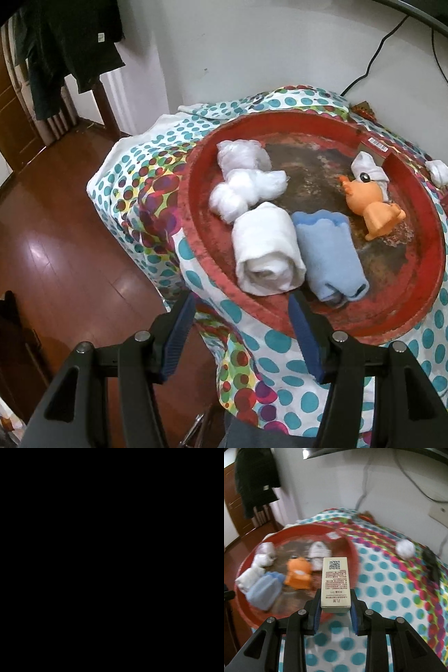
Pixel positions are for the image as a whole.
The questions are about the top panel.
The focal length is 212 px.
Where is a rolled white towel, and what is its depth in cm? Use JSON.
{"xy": [266, 251], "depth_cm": 13.4}
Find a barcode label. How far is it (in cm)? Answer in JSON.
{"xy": [379, 146], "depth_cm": 23.4}
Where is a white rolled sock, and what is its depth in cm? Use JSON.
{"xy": [370, 169], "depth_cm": 21.8}
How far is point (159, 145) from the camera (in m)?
0.47
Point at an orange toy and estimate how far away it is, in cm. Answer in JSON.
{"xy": [372, 207], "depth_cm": 18.8}
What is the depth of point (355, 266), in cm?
14.2
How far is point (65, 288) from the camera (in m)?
0.73
